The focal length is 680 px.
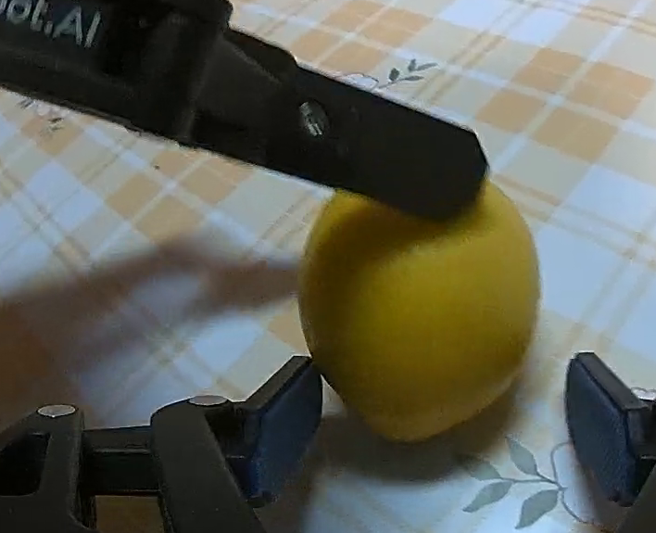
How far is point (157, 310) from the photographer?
225mm

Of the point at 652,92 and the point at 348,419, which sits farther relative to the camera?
the point at 652,92

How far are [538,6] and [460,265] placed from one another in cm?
19.8

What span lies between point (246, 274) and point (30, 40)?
0.150 m

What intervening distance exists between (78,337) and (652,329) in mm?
181

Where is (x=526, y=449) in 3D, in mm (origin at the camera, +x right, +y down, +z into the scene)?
(47, 45, 159)

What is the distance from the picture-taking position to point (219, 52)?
3.45 inches

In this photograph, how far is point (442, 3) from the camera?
0.960 ft

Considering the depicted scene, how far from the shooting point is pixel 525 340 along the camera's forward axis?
129 millimetres

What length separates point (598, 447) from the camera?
10.8 centimetres

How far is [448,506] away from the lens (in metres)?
0.156

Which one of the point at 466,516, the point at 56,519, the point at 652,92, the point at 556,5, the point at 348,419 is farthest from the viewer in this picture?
the point at 556,5

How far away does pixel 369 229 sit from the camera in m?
0.124

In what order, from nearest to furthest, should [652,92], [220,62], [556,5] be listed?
[220,62], [652,92], [556,5]

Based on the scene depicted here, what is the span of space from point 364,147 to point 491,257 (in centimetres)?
3.0

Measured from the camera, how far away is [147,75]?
0.263 ft

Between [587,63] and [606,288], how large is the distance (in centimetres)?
10.4

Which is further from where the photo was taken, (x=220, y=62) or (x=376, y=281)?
(x=376, y=281)

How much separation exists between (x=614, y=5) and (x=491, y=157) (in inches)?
4.09

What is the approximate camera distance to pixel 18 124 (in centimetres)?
33.7

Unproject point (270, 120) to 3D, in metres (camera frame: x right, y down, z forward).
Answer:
(-0.009, -0.021, 0.102)

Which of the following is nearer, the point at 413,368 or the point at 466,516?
the point at 413,368

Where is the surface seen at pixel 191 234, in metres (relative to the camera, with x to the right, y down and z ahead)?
(-0.049, -0.011, 0.243)
